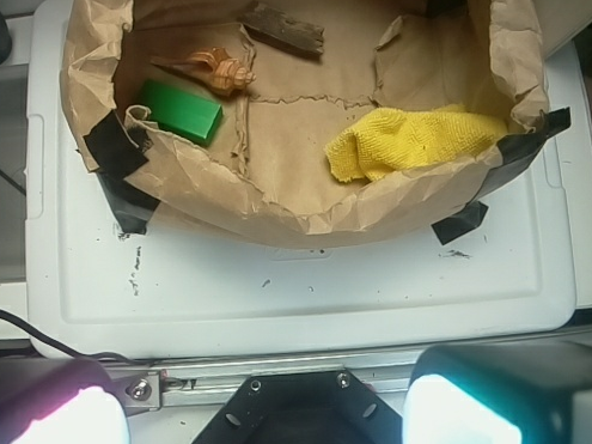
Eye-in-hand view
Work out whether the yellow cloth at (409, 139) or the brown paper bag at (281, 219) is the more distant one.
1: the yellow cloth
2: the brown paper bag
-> 1
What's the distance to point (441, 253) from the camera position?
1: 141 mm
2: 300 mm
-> 2
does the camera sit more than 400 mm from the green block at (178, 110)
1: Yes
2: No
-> 2
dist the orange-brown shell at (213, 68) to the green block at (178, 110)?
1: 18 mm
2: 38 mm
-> 2
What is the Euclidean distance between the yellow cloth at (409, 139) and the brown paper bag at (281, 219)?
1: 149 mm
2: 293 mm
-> 1
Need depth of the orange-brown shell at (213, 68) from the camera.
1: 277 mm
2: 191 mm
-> 1
